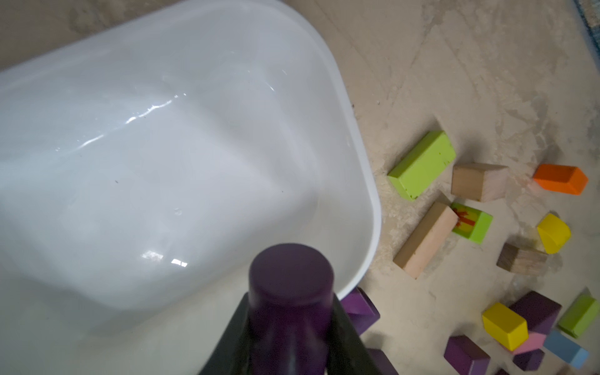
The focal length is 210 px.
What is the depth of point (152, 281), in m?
0.16
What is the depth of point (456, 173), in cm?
21.4
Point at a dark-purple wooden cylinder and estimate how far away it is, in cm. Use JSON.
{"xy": [290, 294], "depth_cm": 6.5}
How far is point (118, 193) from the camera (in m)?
0.14
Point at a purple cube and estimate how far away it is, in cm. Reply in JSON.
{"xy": [465, 356], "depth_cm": 24.9}
